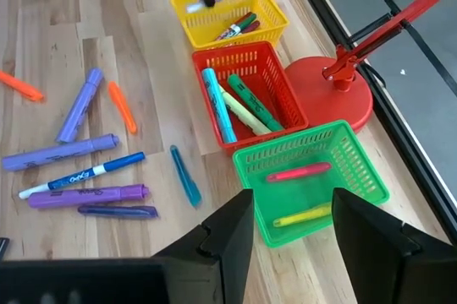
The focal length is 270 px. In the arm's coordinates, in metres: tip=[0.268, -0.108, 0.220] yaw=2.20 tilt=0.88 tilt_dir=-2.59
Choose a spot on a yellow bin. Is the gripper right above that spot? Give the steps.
Yellow bin: pixel (209, 21)
Going straight down, the gripper lands at: (260, 267)
Offset right in the image ≈ -0.097 m
Offset up in the image ≈ 0.385 m
Image right, in the arm's axes = (cos(yaw), sin(yaw)) = (cos(2.20), sin(2.20)) = (-0.589, 0.808)
Image up, in the arm's axes = (-sin(yaw), cos(yaw)) = (-0.808, -0.589)
Move = offset right × image right + offset up × image up = -0.097 × (-0.589, 0.808) + 0.385 × (-0.808, -0.589) = (-0.254, -0.305) m
Goal = tip + move = (0.268, -0.108) + (-0.254, -0.305) = (0.014, -0.413) m
Length of the move = √((-0.254)² + (-0.305)²) = 0.397 m
Lined up (within 0.02 m)? 0.397 ≥ 0.02, so no
